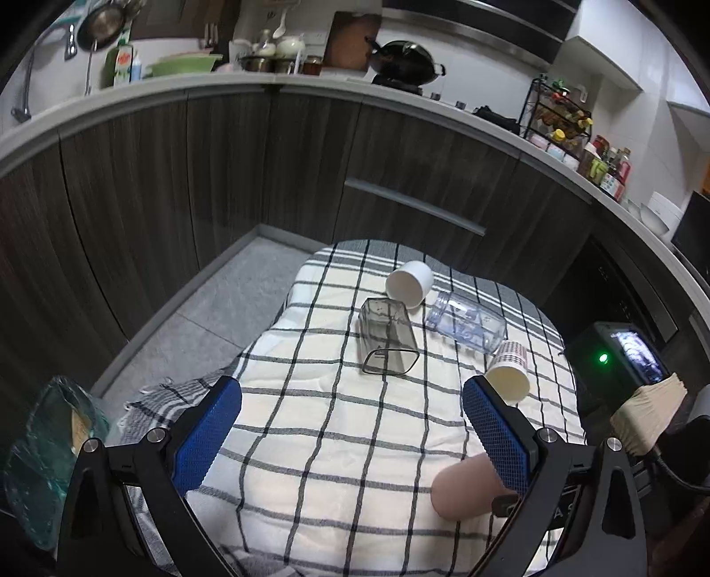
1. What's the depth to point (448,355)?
about 400 millimeters
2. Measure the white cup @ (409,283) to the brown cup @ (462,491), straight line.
about 307 millimeters
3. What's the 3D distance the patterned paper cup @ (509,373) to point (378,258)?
about 331 millimeters
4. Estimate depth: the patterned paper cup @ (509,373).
about 322 millimeters
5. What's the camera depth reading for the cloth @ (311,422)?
about 284 millimeters
